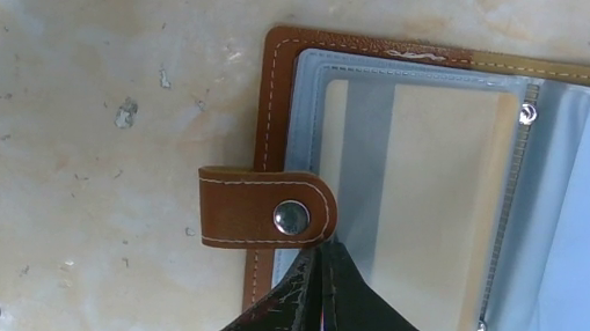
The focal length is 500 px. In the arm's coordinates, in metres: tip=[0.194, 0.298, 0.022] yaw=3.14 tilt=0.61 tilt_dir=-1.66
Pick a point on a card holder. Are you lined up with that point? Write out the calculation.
Card holder: pixel (588, 221)
Spot straight below the gripper: (322, 238)
Error right in the image ~ 0.081 m
Error up in the image ~ 0.008 m
Image right, in the arm's axes = (cos(yaw), sin(yaw)) = (cos(3.14), sin(3.14)) = (-1.000, 0.002)
Image up, in the arm's axes = (-sin(yaw), cos(yaw)) = (-0.002, -1.000)
Move = error right * image right + error up * image up = 0.081 * (-1.000, 0.002) + 0.008 * (-0.002, -1.000) = (-0.081, -0.008) m
Target = tip + move = (0.194, 0.298) + (-0.081, -0.008) = (0.113, 0.290) m
Distance to move = sqrt((-0.081)**2 + (-0.008)**2) = 0.081 m
Lined up (within 0.02 m)? 0.081 >= 0.02, so no
